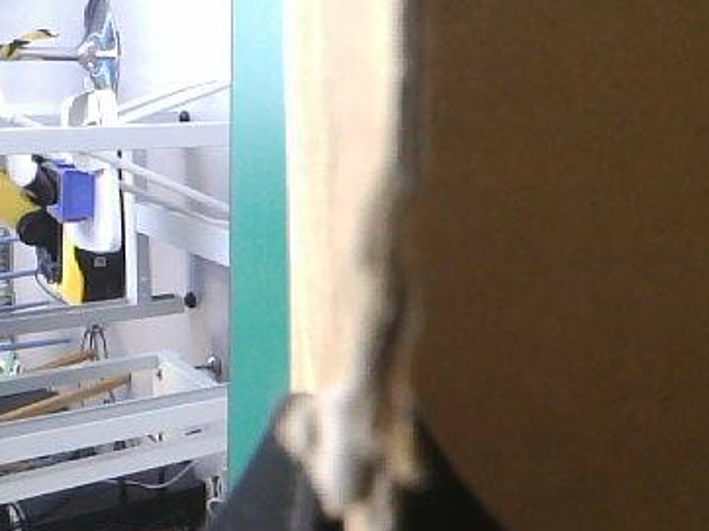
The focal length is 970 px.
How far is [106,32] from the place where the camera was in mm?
3392

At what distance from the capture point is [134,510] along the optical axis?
332.8 centimetres

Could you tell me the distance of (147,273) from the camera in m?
3.393

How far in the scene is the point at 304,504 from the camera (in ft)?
0.294

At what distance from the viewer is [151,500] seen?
3353mm

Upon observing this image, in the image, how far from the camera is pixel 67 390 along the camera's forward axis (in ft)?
10.370

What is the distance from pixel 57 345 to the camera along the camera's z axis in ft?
11.948

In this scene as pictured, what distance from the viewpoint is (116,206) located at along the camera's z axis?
129.93 inches
